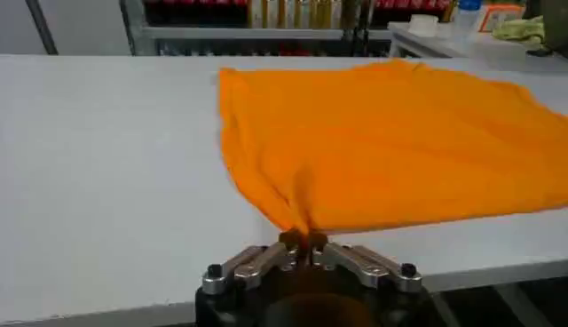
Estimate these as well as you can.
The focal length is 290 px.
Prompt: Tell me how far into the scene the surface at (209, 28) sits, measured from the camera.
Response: 1.243 metres.

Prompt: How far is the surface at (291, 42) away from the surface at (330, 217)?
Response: 1.425 metres.

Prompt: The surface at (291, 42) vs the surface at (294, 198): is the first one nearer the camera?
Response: Nope.

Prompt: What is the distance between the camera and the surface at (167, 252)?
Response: 0.225 metres.

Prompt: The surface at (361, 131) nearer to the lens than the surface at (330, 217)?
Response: Nope.

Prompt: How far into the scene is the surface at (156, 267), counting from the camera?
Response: 0.213 metres.

